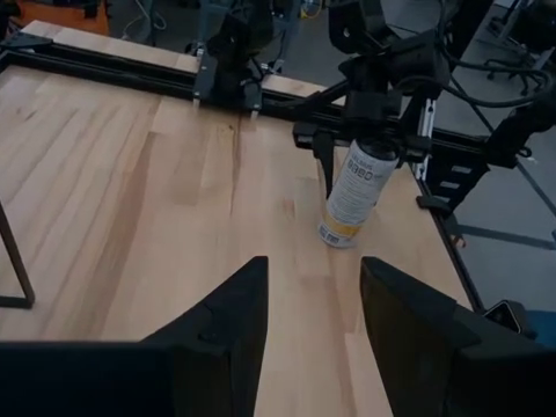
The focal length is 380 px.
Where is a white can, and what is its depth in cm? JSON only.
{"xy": [366, 173], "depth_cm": 45.0}
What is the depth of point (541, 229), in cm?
226.8
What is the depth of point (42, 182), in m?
0.466
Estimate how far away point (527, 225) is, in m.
2.268
